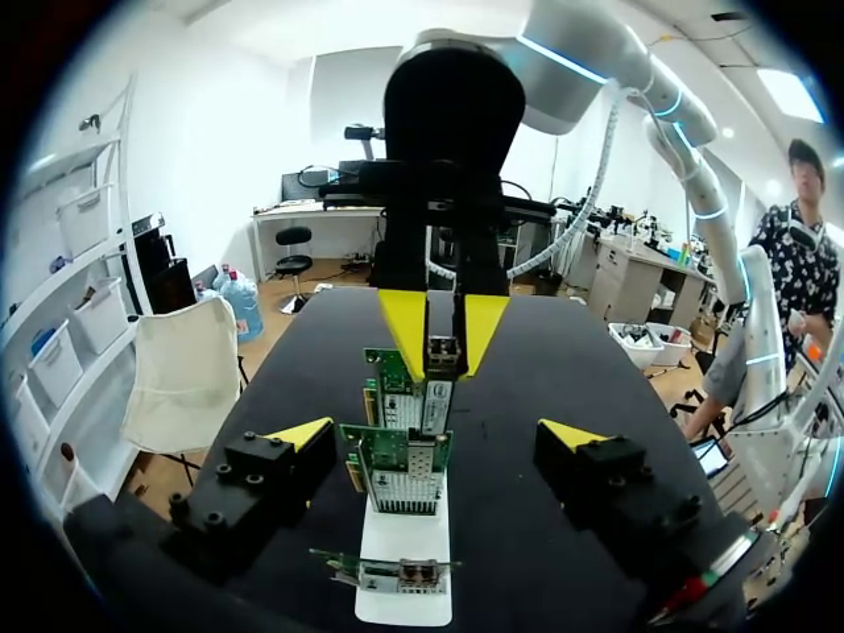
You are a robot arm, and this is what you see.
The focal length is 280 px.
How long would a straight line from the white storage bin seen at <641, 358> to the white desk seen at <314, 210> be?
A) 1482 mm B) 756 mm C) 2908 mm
C) 2908 mm
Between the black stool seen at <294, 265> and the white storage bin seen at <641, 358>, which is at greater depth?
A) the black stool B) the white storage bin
A) the black stool
